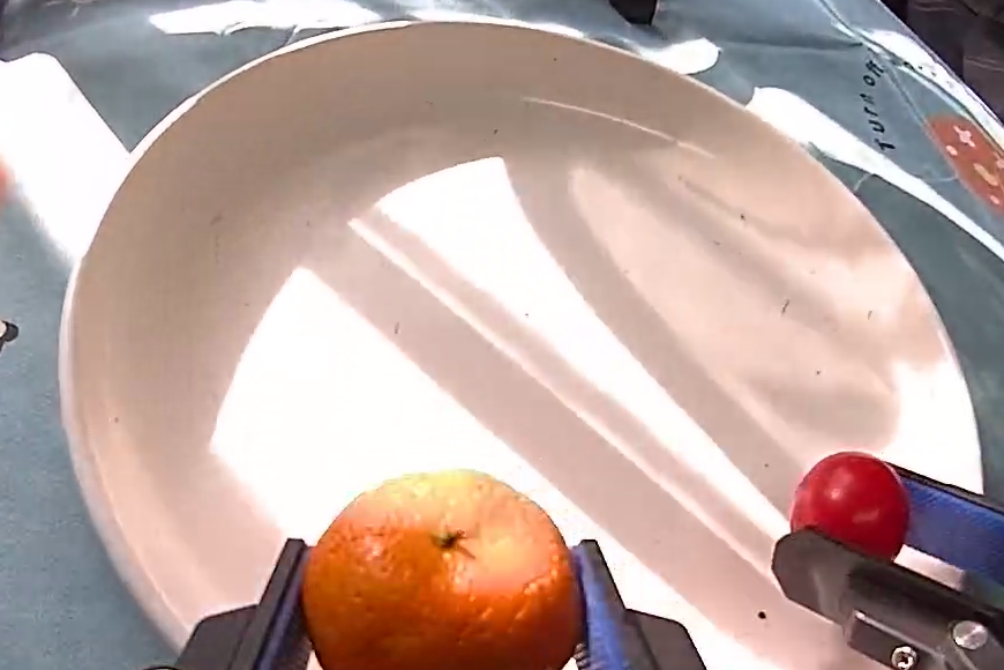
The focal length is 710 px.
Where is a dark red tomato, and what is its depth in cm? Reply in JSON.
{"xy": [852, 498], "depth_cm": 14.1}
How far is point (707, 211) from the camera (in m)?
0.243
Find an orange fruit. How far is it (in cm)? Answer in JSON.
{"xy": [441, 592], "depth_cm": 9.7}
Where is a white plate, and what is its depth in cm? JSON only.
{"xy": [531, 258], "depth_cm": 21.5}
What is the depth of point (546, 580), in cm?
10.3
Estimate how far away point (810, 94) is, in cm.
31.7
